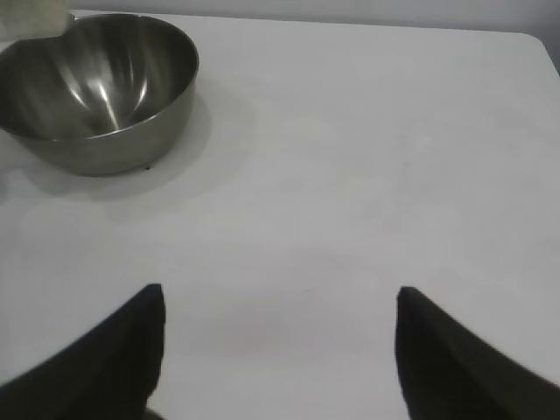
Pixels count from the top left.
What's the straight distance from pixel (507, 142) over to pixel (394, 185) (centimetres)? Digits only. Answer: 14.3
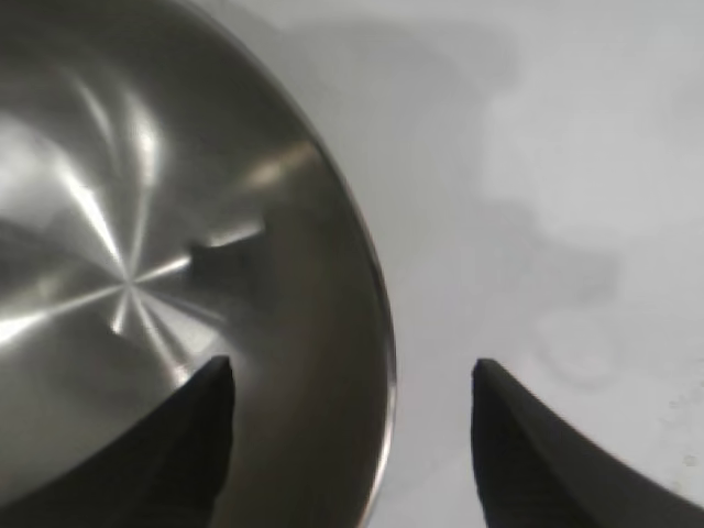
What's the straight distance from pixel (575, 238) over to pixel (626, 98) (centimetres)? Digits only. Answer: 5.4
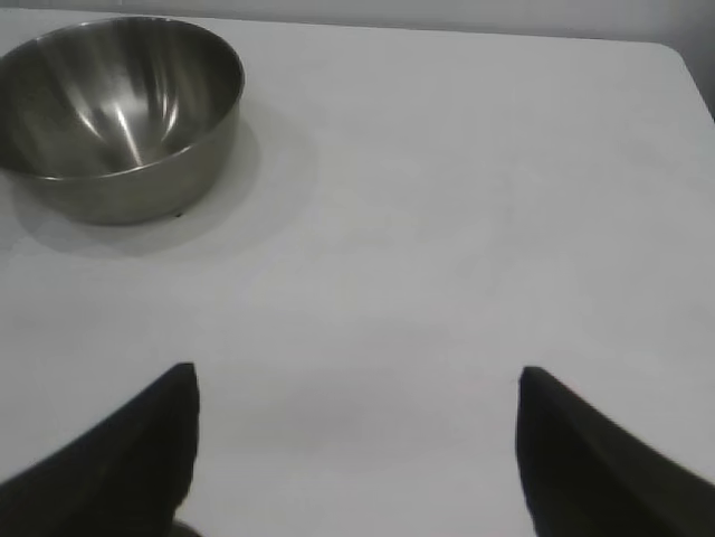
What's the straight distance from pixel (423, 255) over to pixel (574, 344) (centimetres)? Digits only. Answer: 11.9
